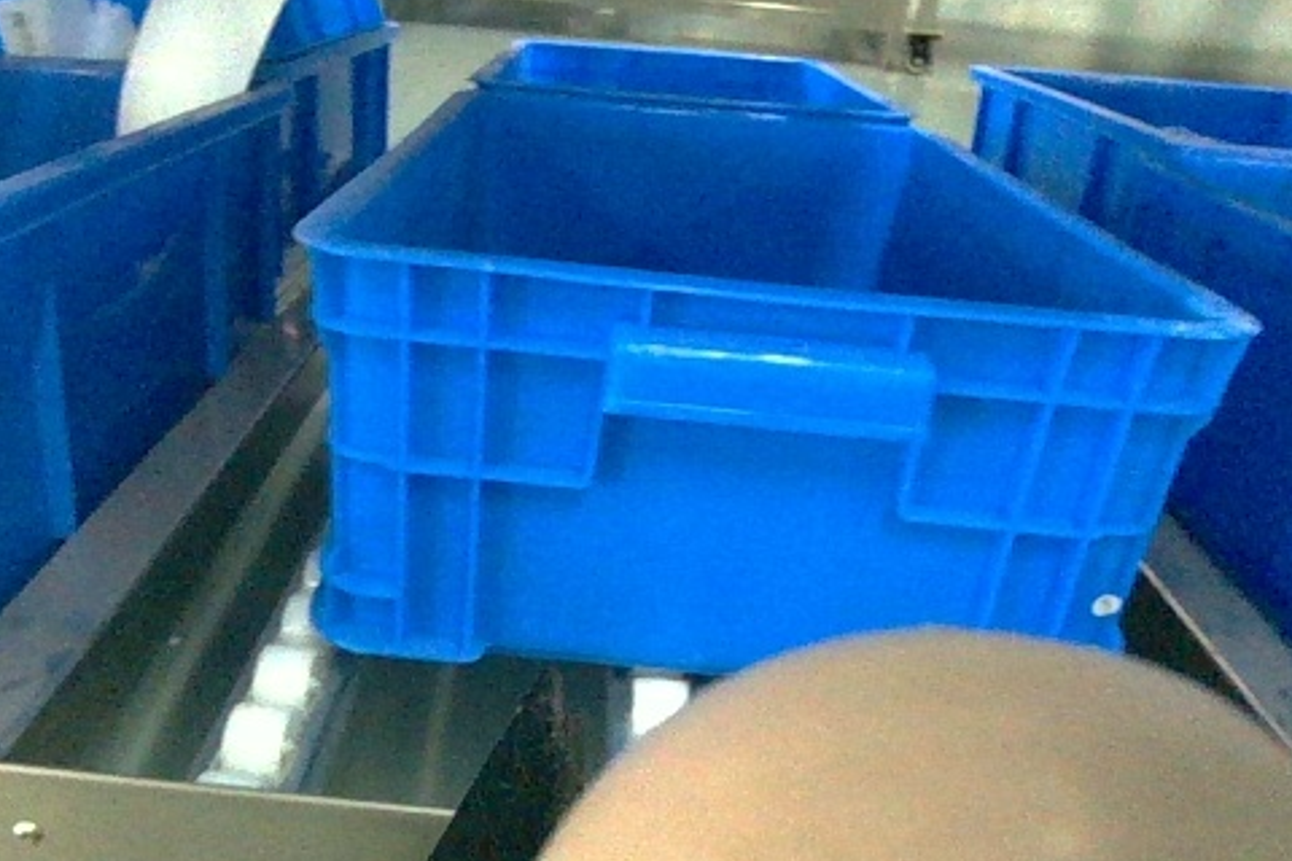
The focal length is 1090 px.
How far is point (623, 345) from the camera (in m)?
0.34
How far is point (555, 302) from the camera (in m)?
0.35
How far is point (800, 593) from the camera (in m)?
0.40
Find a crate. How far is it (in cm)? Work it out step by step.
Pixel: (703, 388)
Endpoints: (333, 367), (1209, 411)
Apparent size = √((1209 - 333)² + (411 - 367)²) = 877 px
True size ≈ 29.0 cm
Depth = focal length × true size / apparent size = 1090 × 29.0 / 877 = 36.0 cm
